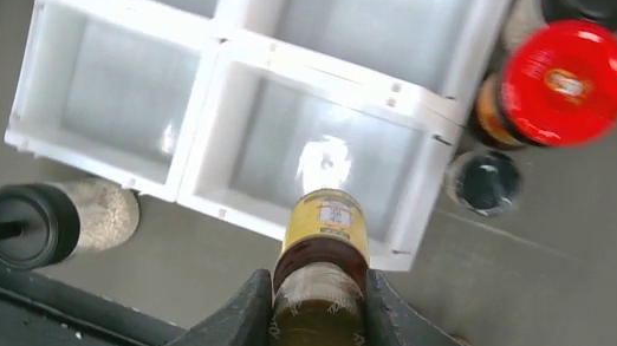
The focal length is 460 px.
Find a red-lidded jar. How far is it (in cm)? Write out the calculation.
Position in the image: (559, 93)
Endpoints: (551, 23), (556, 146)
Span in pixels = sqrt((556 - 551)^2 + (146 - 23)^2) = 123 px
Real span: about 6.5 cm
Depth = focal length * real span / span in pixels = 460 * 6.5 / 123 = 24.3 cm
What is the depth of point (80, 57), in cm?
40.9
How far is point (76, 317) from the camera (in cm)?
45.3
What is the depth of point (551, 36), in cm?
24.3
